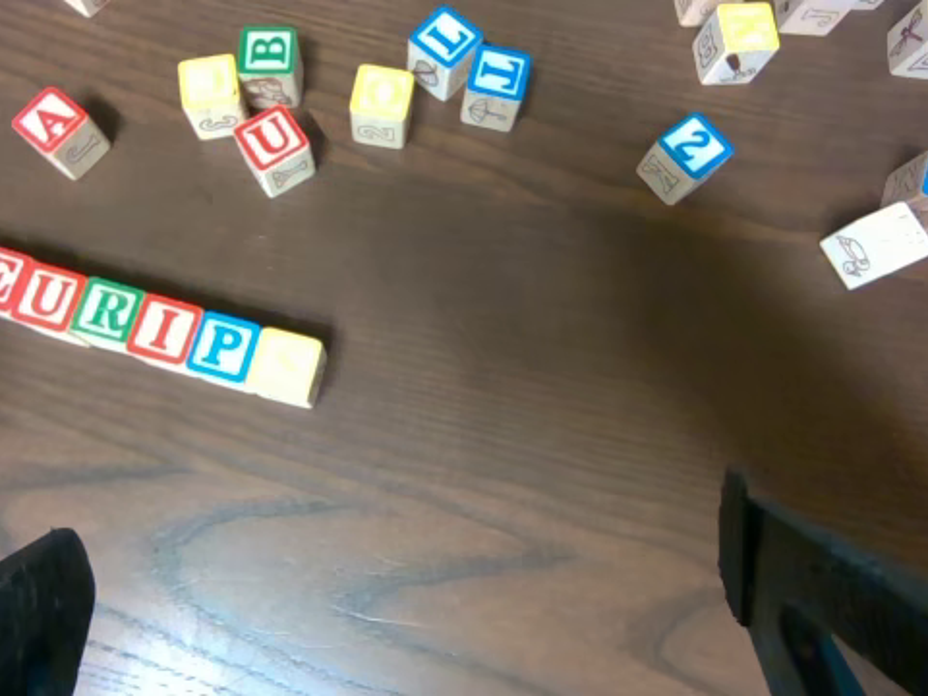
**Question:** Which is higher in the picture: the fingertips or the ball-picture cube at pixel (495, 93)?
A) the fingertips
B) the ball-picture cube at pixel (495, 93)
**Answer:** B)

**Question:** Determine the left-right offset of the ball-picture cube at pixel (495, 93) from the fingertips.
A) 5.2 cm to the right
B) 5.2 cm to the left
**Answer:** A)

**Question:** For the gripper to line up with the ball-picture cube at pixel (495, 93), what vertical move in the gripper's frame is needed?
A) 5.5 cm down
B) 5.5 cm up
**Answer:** B)

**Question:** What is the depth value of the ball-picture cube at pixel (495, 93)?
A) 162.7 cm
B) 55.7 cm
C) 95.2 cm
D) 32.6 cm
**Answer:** D)

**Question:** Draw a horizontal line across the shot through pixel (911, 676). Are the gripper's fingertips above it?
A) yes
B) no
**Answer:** A)

